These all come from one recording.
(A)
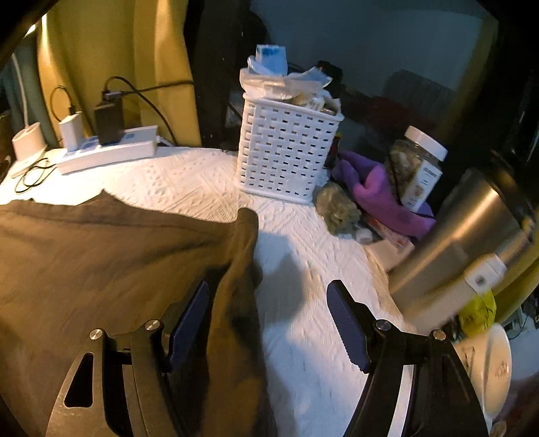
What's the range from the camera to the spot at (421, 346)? Approximately 0.057 m
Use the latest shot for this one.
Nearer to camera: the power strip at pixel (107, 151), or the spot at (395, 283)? The spot at (395, 283)
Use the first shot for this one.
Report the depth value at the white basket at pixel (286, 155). Approximately 0.205 m
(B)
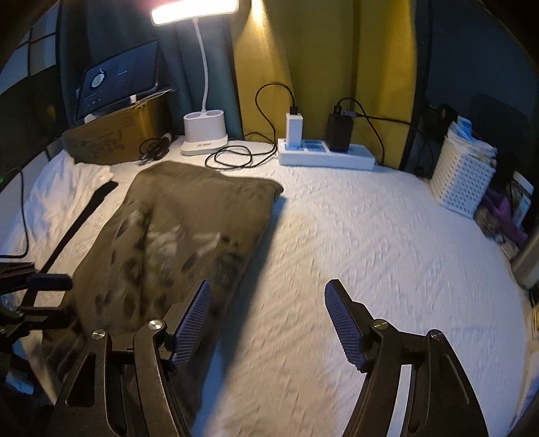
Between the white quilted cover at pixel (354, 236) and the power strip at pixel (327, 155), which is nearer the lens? The white quilted cover
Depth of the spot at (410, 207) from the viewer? Approximately 0.278 m
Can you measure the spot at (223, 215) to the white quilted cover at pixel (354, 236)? Approximately 0.155 m
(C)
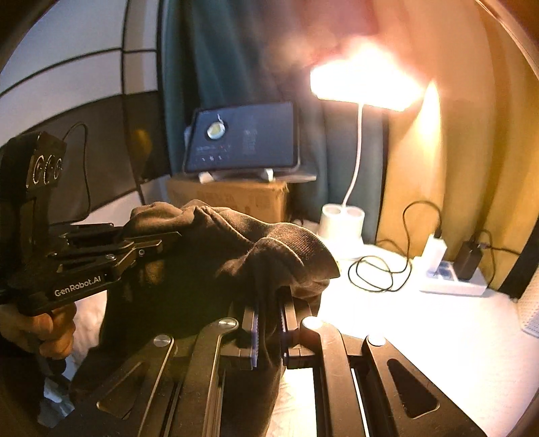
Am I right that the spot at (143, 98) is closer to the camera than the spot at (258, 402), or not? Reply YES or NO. NO
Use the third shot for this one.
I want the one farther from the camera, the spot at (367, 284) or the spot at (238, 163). The spot at (238, 163)
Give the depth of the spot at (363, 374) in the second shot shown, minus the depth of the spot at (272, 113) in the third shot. -0.259 m
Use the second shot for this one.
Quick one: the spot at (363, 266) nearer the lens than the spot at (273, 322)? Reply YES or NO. NO
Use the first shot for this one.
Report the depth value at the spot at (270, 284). Approximately 0.173 m
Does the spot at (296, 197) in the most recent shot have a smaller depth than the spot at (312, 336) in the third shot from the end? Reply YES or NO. NO
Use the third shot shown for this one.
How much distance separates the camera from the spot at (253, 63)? Approximately 0.380 m
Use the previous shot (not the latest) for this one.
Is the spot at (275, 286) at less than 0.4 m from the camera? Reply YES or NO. YES
